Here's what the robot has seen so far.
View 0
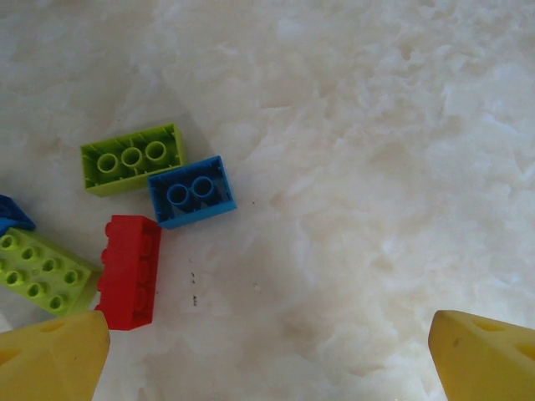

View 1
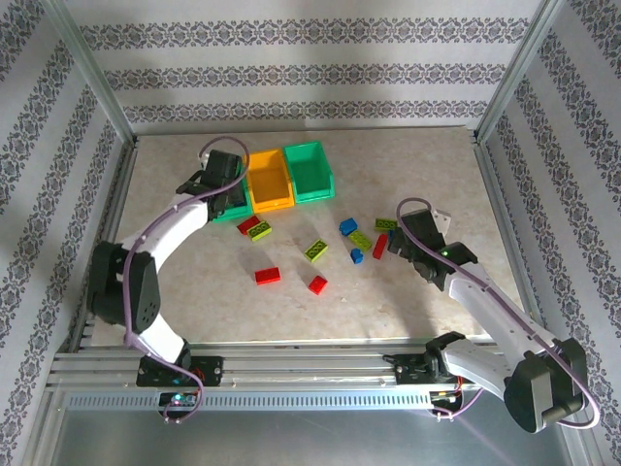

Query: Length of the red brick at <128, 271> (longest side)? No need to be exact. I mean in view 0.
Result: Roughly 0.06 metres.
